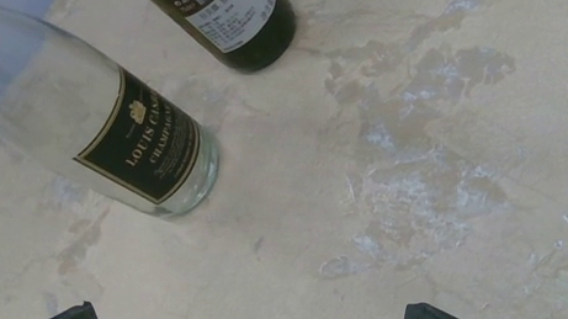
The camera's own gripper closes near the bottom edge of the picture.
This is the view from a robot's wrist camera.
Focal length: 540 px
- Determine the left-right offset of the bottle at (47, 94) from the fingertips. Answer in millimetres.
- 115 mm to the left.
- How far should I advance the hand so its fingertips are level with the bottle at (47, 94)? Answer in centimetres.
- 17.5 cm.
